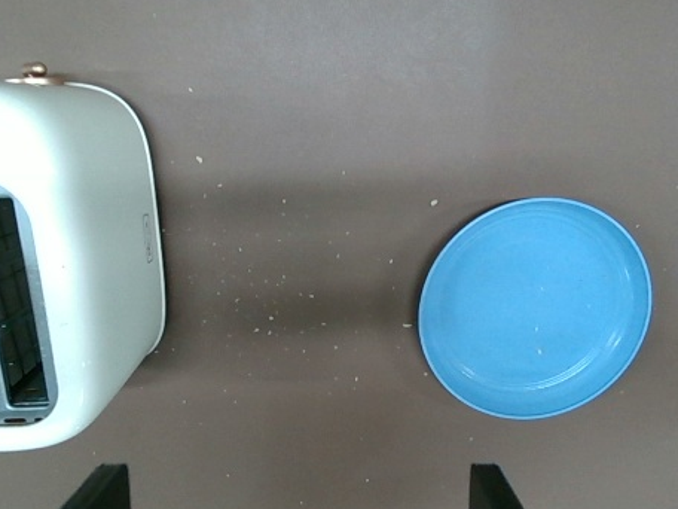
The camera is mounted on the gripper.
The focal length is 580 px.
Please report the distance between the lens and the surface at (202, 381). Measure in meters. 0.521
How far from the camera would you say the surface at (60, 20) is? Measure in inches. 17.4
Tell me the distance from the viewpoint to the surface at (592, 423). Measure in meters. 0.541
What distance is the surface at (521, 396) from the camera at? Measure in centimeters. 51.7
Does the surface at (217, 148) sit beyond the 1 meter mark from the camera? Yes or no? no
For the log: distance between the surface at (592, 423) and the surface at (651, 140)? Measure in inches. 10.3
